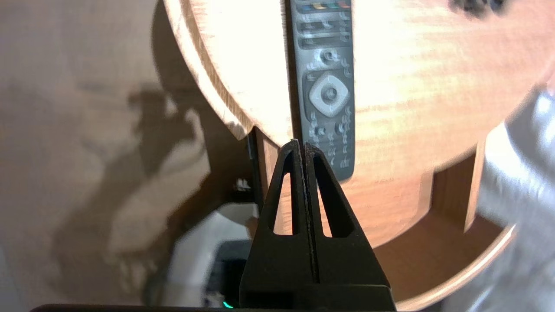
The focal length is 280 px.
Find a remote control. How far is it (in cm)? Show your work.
Position in the image: (321, 27)
Opposite edges: (298, 91), (353, 88)
Size in the image = √((353 - 298)² + (91 - 88)²) = 55 px
True size ≈ 4.5 cm
Depth = focal length × true size / size in the image = 280 × 4.5 / 55 = 22.9 cm
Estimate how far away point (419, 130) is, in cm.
27.7
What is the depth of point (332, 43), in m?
0.22
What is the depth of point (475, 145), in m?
0.30
